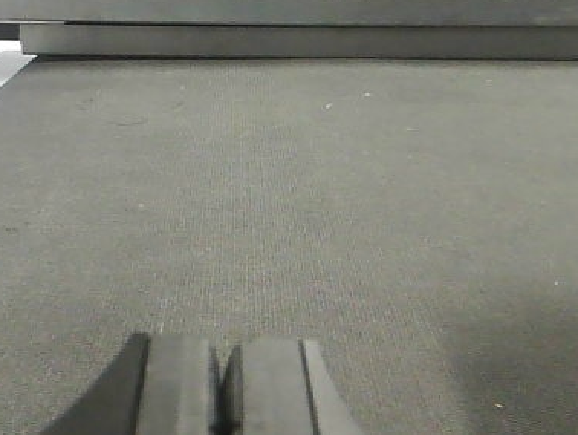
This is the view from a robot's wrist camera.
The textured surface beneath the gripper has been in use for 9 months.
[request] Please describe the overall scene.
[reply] The image shows a mostly empty, finely ribbed grey surface with a few small specks of debris scattered on it. The tips of a gripper are visible at the bottom edge, and a long horizontal bar or ledge runs across the top.
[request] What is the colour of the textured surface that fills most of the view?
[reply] Dark grey
[request] Please report the distance between the lens and the surface at (43, 120). [centimetres] Just the number.
[reply] 72.7
[request] Along the viewing direction, how far away is the dark mat seen at (269, 199) in centimetres? Just the number.
[reply] 55.3
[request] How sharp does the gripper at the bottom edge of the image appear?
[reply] Blurry and out of focus
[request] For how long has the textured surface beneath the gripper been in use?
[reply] 9 months
